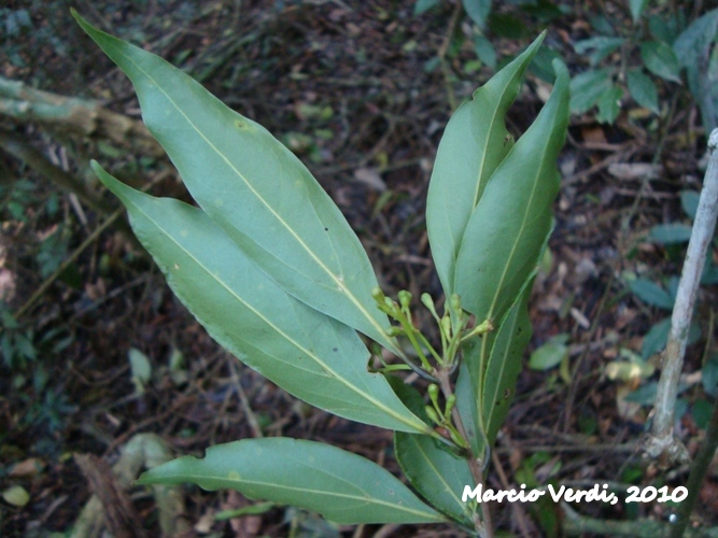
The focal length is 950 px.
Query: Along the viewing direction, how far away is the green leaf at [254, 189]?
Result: 220 millimetres
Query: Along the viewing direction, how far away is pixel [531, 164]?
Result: 202 millimetres
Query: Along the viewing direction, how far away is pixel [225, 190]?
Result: 218 millimetres
